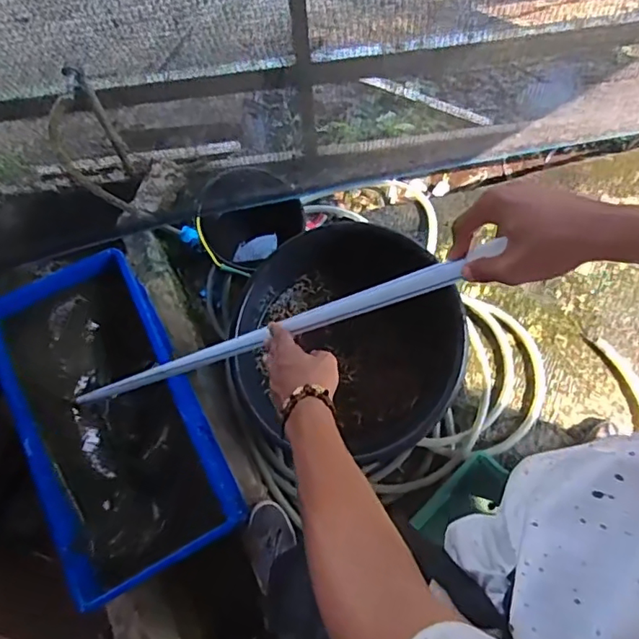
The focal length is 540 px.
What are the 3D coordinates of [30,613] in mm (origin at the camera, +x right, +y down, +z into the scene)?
(-718, 731, 1349)

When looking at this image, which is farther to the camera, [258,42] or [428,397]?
[428,397]

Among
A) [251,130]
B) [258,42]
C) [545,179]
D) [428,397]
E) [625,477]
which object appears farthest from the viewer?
[251,130]

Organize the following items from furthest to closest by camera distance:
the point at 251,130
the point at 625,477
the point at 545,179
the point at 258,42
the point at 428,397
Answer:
the point at 251,130, the point at 545,179, the point at 428,397, the point at 258,42, the point at 625,477

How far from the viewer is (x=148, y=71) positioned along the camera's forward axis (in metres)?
1.192

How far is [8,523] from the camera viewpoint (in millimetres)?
1393

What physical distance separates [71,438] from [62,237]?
666 mm

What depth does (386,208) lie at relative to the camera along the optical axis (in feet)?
5.337

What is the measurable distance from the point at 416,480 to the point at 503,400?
29.4cm

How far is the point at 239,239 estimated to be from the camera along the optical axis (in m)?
1.712

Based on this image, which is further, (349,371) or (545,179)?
(545,179)

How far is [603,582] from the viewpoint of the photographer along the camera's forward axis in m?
0.309

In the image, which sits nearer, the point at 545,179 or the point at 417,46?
the point at 417,46

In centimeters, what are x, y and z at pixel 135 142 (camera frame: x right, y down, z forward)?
(-56.4, -54.2, 166.1)

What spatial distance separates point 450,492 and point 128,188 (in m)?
1.224

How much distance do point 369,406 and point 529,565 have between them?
976 mm

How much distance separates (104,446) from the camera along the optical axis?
1201 millimetres

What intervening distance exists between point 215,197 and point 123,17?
0.408 meters

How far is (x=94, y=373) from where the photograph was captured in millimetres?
1249

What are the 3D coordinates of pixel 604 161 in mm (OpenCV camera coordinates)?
(773, -427, 1469)

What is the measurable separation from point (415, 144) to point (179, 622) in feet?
4.661

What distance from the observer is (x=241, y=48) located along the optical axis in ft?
3.843

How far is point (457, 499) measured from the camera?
4.398 feet
